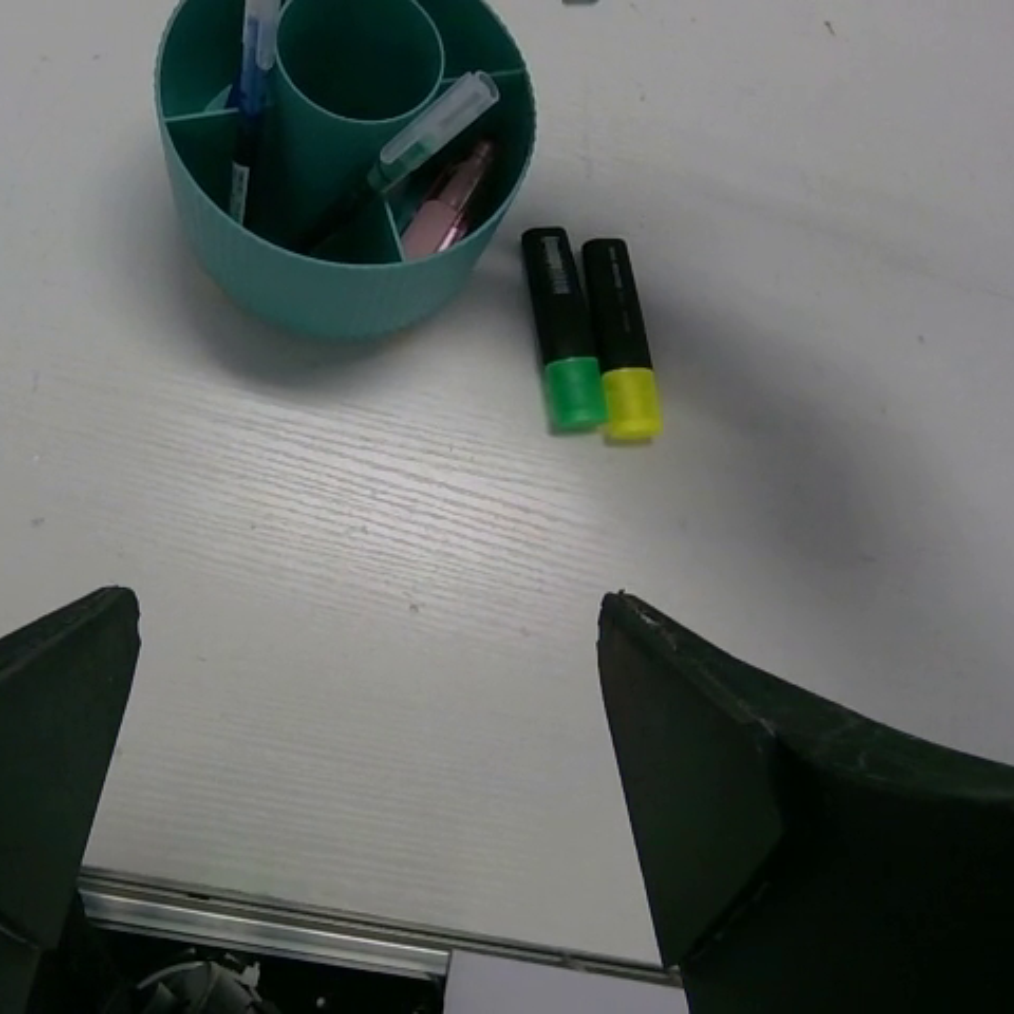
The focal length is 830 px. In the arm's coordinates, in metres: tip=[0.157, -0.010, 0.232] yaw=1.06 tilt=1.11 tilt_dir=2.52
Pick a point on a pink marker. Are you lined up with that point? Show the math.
Pink marker: at (440, 222)
Going straight down, the gripper lands at: (280, 662)
Error right in the picture ≈ 0.058 m
Error up in the picture ≈ 0.184 m
Picture right, in the arm's axes = (cos(yaw), sin(yaw)) = (cos(1.06), sin(1.06)) = (0.489, 0.872)
Picture up, in the arm's axes = (-sin(yaw), cos(yaw)) = (-0.872, 0.489)
Move = error right × picture right + error up × picture up = 0.058 × (0.489, 0.872) + 0.184 × (-0.872, 0.489) = (-0.132, 0.141) m
New position = tip + move = (0.157, -0.010) + (-0.132, 0.141) = (0.025, 0.131) m
Distance to move = √((-0.132)² + 0.141²) = 0.193 m
Lined up (within 0.02 m)? 0.193 ≥ 0.02, so no
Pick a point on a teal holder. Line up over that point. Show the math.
Teal holder: at (364, 64)
Going straight down, the gripper lands at: (280, 662)
Error right in the picture ≈ 0.019 m
Error up in the picture ≈ 0.228 m
Picture right, in the arm's axes = (cos(yaw), sin(yaw)) = (cos(1.06), sin(1.06)) = (0.489, 0.872)
Picture up, in the arm's axes = (-sin(yaw), cos(yaw)) = (-0.872, 0.489)
Move = error right × picture right + error up × picture up = 0.019 × (0.489, 0.872) + 0.228 × (-0.872, 0.489) = (-0.190, 0.128) m
New position = tip + move = (0.157, -0.010) + (-0.190, 0.128) = (-0.033, 0.118) m
Distance to move = √((-0.190)² + 0.128²) = 0.229 m
Lined up to begin with (within 0.02 m)? 0.229 ≥ 0.02, so no
